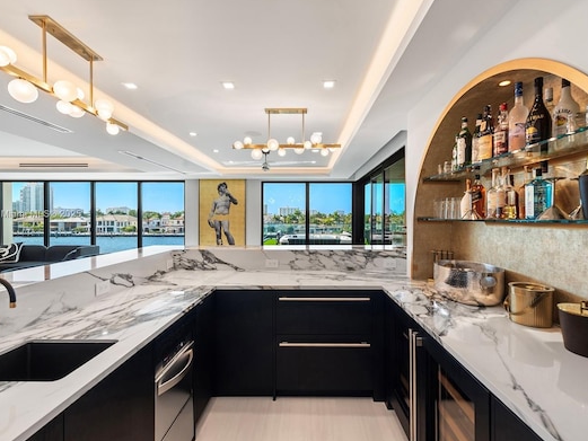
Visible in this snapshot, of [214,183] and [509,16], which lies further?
[214,183]

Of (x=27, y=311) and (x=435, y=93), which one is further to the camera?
(x=435, y=93)

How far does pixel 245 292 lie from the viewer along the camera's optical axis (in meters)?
2.35

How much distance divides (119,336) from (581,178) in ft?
6.40

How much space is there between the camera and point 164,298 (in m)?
2.01

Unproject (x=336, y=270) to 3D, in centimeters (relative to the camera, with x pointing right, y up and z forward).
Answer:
(40, -46, 288)

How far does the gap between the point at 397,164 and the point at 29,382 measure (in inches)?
169

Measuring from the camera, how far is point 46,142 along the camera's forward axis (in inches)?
159

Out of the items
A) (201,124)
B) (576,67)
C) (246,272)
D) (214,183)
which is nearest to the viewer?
(576,67)

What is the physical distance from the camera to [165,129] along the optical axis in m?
4.03

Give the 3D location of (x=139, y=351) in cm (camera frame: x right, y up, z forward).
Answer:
(-65, -55, 133)

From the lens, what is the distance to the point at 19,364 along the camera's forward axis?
1312mm

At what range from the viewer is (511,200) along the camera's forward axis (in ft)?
5.33

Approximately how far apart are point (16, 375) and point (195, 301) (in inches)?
33.5

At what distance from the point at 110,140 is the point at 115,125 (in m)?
1.80

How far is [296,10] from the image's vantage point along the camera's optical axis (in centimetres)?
166

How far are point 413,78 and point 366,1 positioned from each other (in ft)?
1.96

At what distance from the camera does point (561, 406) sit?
0.82 metres

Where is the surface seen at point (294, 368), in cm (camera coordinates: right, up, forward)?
(0, -112, 237)

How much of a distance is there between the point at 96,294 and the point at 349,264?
1979 mm

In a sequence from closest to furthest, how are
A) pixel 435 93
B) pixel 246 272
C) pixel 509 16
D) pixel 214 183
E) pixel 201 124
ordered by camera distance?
pixel 509 16 → pixel 435 93 → pixel 246 272 → pixel 201 124 → pixel 214 183

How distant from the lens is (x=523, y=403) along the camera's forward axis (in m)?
0.84

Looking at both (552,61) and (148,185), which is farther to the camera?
(148,185)
